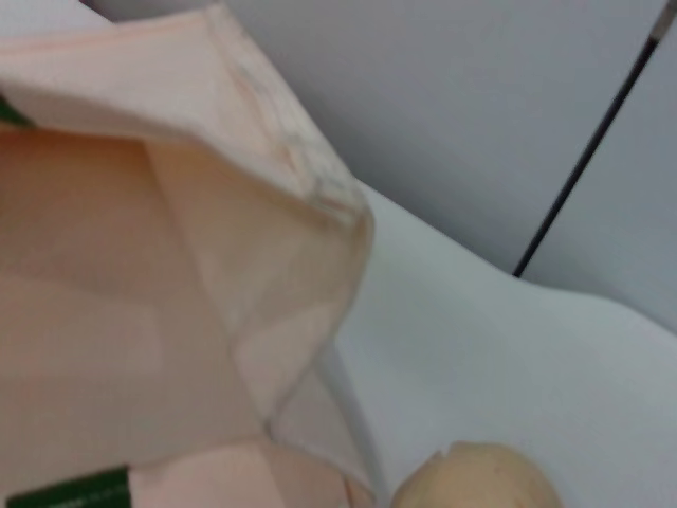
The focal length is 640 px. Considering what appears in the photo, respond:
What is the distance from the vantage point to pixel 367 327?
0.870ft

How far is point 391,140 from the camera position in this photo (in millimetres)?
331

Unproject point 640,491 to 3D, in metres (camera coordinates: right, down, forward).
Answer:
(0.108, 0.086, 0.236)

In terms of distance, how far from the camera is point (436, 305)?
27.7cm

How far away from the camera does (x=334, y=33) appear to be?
316 millimetres

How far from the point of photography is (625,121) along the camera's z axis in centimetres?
24.6

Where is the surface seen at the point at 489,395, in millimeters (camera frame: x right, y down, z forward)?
(56, 55, 252)

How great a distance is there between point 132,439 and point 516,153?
0.196m

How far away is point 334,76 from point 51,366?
193mm

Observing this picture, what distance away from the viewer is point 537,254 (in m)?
0.313

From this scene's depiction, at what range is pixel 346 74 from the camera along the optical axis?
327 mm

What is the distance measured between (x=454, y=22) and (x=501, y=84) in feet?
0.106

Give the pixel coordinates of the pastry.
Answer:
(476, 486)

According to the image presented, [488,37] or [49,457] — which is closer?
[49,457]

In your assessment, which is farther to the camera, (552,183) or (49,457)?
(552,183)

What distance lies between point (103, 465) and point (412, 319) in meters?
0.129

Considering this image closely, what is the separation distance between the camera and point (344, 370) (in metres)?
0.251

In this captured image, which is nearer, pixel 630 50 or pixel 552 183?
pixel 630 50
